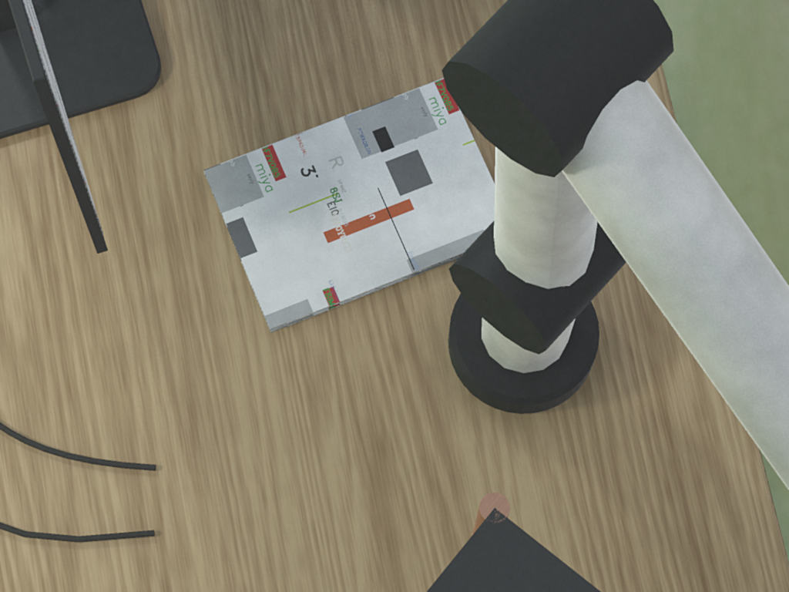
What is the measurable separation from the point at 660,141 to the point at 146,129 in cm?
62.8

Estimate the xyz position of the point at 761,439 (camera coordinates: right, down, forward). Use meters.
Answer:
(0.203, 0.079, 1.196)

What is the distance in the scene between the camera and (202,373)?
161.3 cm

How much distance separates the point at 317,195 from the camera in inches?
64.81

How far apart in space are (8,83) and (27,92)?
0.055 feet

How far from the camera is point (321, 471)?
159.2cm

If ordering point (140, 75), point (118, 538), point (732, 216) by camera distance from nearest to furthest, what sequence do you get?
point (732, 216) → point (118, 538) → point (140, 75)

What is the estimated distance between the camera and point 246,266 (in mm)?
1629

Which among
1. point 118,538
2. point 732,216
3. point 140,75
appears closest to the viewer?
point 732,216

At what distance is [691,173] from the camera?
45.22 inches

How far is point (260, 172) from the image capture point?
165.1 centimetres

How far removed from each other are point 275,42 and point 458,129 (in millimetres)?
161

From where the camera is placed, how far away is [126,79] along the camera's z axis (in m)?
1.672

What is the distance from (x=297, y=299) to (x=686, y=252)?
0.525 meters

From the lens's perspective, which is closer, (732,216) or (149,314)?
(732,216)

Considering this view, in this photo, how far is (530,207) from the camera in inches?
49.87

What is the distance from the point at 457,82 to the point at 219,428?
20.70 inches

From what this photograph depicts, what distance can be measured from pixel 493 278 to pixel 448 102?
0.317 meters

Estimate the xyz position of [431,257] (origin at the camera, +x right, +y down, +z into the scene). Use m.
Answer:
(0.028, -0.029, 1.633)

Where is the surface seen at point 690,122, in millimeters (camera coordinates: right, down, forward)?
(338, -198, 2468)

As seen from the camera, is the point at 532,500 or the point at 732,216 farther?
the point at 532,500

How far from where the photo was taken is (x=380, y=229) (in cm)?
163.9
